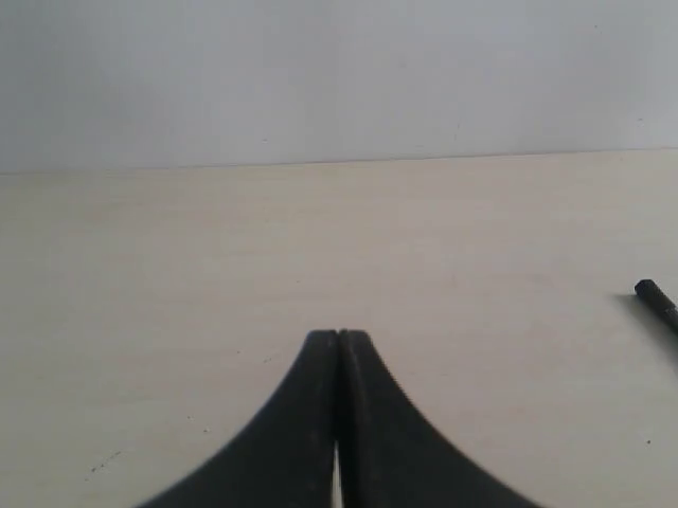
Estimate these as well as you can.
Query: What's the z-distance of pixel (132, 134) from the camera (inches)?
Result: 25.0
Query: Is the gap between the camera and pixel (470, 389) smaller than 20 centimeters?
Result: No
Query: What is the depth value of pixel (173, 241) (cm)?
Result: 51.8
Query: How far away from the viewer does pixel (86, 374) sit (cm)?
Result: 37.1
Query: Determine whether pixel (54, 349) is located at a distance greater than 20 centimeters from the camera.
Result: Yes
